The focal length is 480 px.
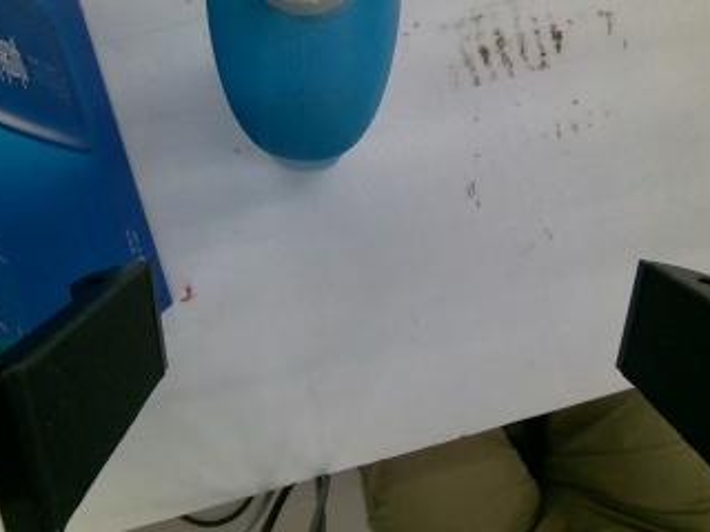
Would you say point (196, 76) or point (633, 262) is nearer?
point (196, 76)

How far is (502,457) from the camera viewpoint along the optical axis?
489 mm

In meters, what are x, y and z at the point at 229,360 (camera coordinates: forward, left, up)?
(0.308, 0.080, -0.060)

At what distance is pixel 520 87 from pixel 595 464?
1.213 ft

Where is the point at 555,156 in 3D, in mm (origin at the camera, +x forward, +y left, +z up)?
(305, -127, 69)

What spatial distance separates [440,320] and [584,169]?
0.133 meters

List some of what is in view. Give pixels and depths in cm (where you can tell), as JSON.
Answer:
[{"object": "box", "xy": [1, 142], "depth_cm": 16.2}, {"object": "bottle", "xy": [307, 83]}]

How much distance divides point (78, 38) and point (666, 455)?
1.805 feet

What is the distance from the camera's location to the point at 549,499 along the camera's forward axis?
19.09 inches

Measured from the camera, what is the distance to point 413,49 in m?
0.286

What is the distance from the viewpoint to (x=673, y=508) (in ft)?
1.432

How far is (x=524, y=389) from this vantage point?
331 mm

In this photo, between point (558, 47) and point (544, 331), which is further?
point (544, 331)

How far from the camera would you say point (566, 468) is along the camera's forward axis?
48.4 cm

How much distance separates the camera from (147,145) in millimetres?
280

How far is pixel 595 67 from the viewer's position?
0.975ft

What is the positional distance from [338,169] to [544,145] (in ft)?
0.428
